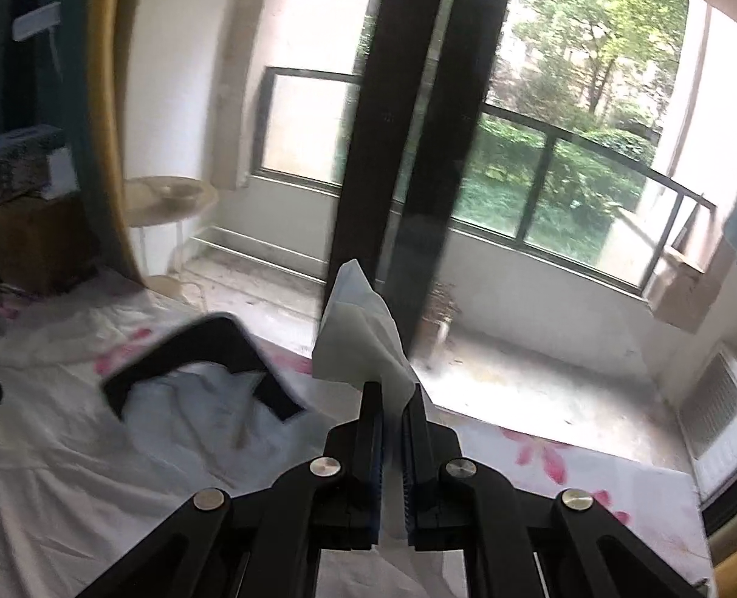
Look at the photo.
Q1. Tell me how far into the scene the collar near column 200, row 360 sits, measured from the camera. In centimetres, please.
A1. Approx. 35.2 cm

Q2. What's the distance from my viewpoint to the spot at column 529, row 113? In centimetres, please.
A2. Approx. 139.4 cm

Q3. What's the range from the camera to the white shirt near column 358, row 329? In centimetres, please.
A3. Approx. 13.3 cm

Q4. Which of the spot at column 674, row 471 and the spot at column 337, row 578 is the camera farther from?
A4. The spot at column 674, row 471

